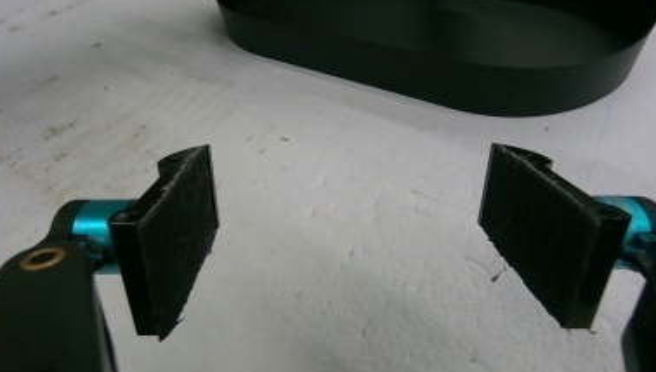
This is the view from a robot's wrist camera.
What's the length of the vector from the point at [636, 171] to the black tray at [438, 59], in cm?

Somewhere around 10.2 cm.

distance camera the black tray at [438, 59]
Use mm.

It's 194 mm away.

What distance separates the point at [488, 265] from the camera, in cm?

It's roughly 14.6 cm from the lens.

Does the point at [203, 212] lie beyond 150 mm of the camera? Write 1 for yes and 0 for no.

0

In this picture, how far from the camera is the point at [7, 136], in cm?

It's roughly 24.3 cm from the lens.

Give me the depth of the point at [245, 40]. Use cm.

Maybe 26.9 cm.

